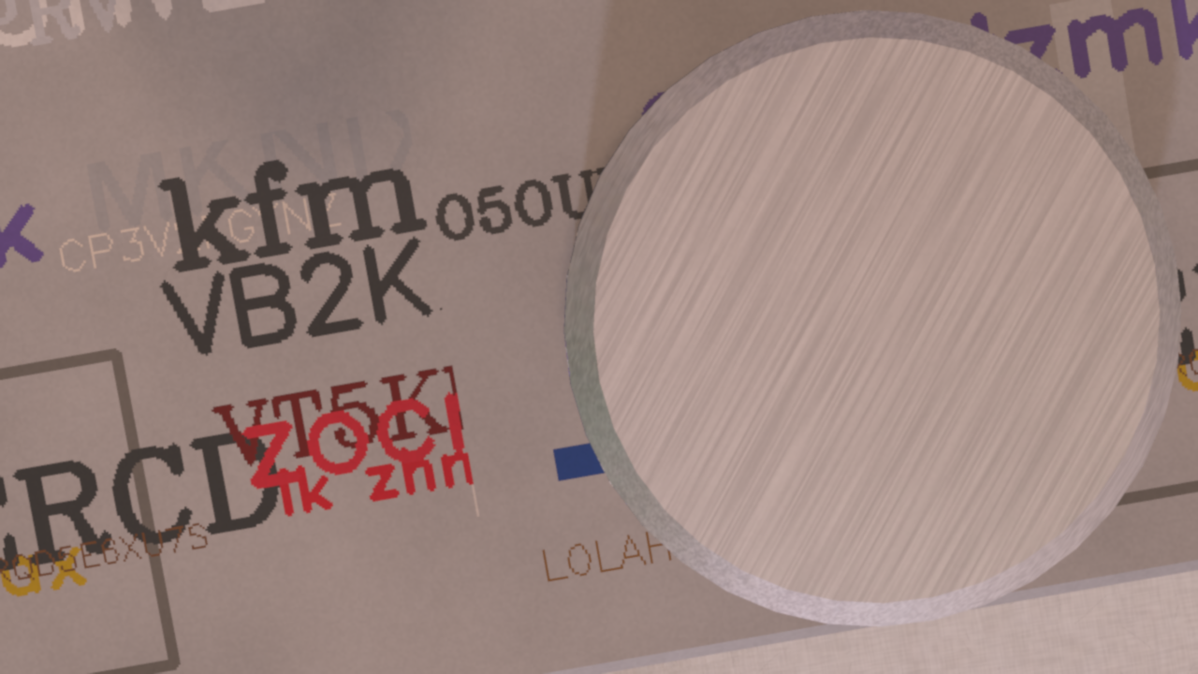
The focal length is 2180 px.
(1) the depth at the spot at pixel (7, 72), in m?
Solution: ~0.328 metres
(2) the depth at the can near (872, 318), in m?
Solution: ~0.296 metres
(3) the depth at the spot at pixel (1017, 231), in m?
Solution: ~0.295 metres
(4) the depth at the spot at pixel (798, 315), in m?
Solution: ~0.296 metres
(5) the depth at the spot at pixel (1014, 666), in m?
Solution: ~1.067 metres
(6) the depth at the spot at pixel (819, 427), in m?
Solution: ~0.297 metres
